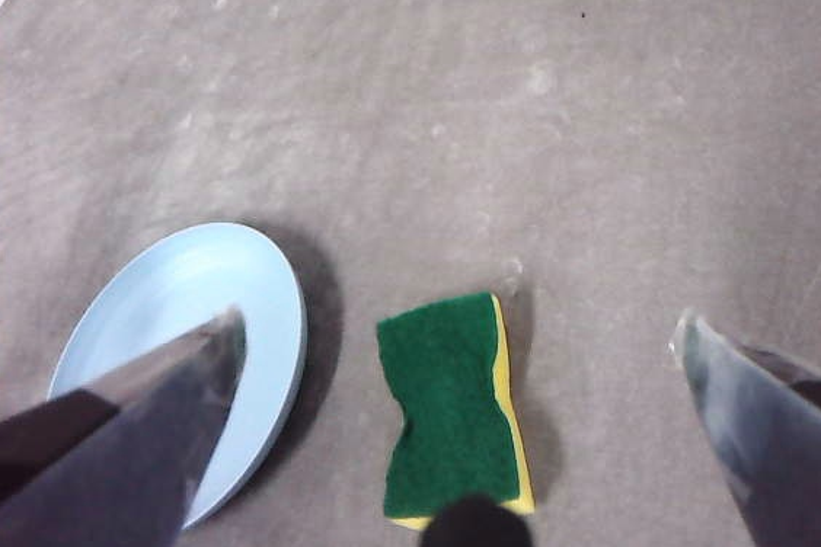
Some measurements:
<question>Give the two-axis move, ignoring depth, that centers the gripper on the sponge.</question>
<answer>left: 1.1 cm / down: 11.3 cm</answer>
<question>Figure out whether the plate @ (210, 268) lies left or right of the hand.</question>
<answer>left</answer>
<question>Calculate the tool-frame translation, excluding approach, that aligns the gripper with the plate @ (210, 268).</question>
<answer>left: 17.6 cm / down: 13.6 cm</answer>
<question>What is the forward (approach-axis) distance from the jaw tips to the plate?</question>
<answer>29.4 cm</answer>
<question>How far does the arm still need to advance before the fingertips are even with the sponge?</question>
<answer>16.1 cm</answer>
